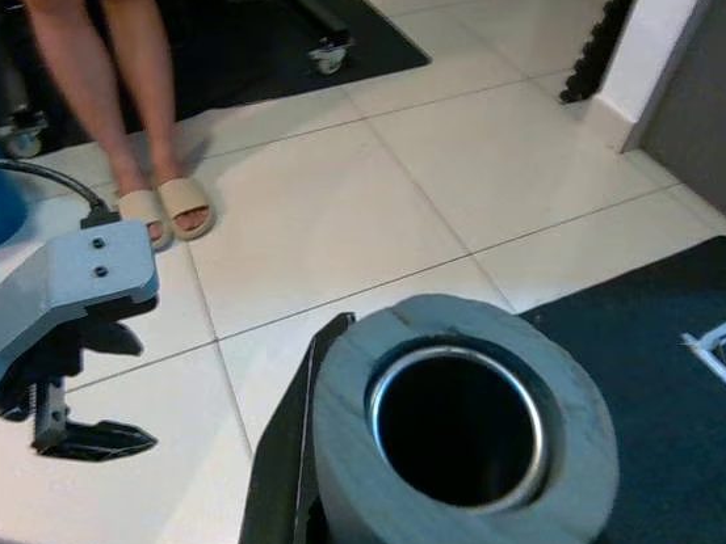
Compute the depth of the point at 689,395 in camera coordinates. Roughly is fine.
about 938 millimetres

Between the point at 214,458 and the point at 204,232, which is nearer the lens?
the point at 214,458

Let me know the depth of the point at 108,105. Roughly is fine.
about 1168 millimetres

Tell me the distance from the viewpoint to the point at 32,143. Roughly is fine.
about 1312 millimetres

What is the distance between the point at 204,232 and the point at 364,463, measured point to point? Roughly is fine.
about 1179 millimetres

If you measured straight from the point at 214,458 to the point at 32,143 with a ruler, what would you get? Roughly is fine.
about 964 millimetres

